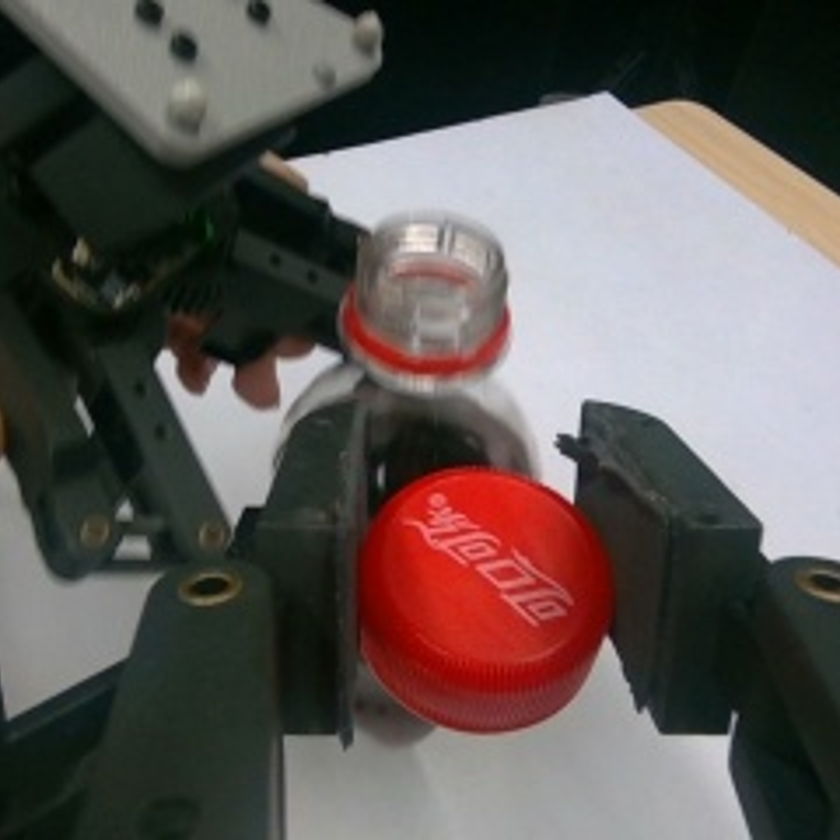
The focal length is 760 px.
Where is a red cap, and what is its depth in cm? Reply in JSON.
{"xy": [484, 575], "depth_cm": 8.5}
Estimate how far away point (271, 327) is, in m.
0.197
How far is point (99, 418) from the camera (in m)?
0.154
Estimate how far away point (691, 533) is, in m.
0.074
